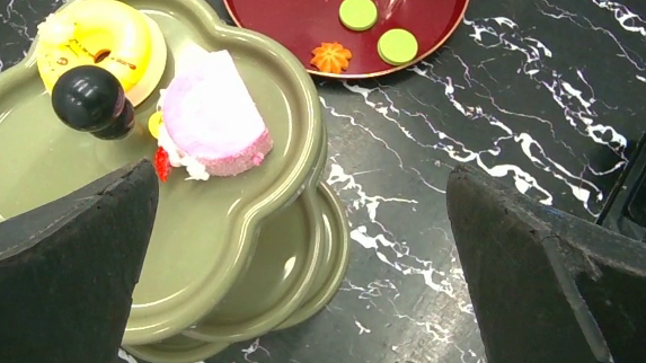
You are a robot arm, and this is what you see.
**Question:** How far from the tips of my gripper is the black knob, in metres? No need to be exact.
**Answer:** 0.10 m

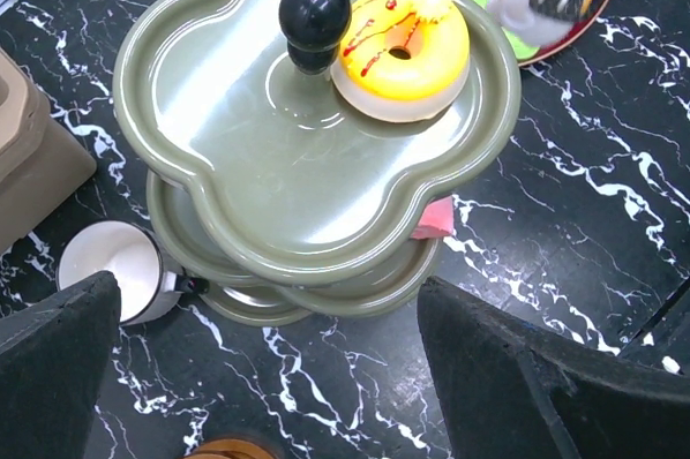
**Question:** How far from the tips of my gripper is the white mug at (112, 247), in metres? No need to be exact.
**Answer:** 0.29 m

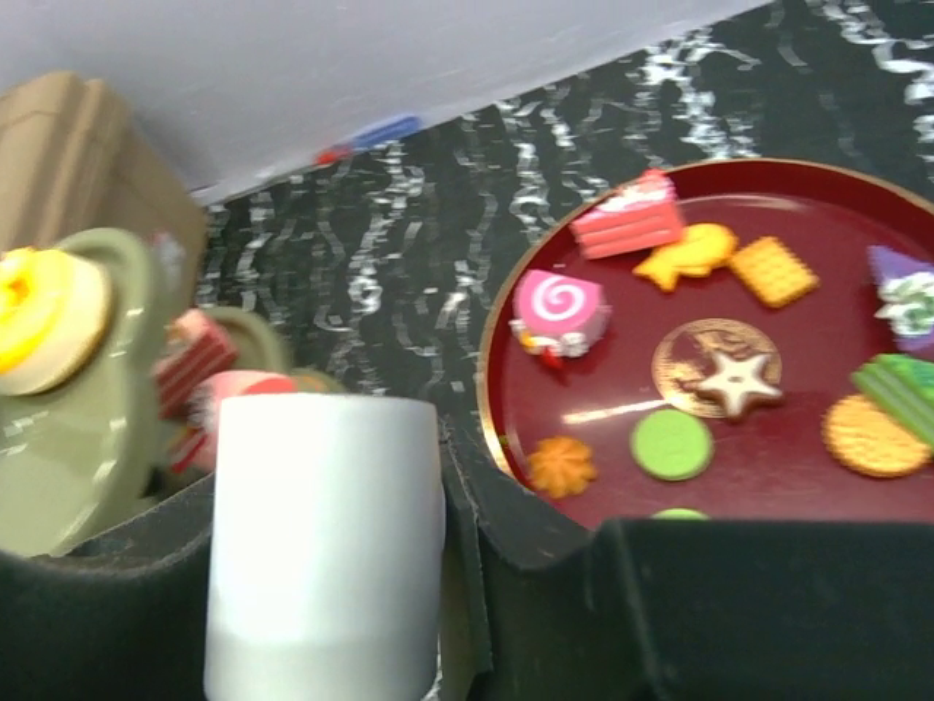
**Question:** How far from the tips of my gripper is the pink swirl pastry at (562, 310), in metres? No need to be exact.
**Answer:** 0.31 m

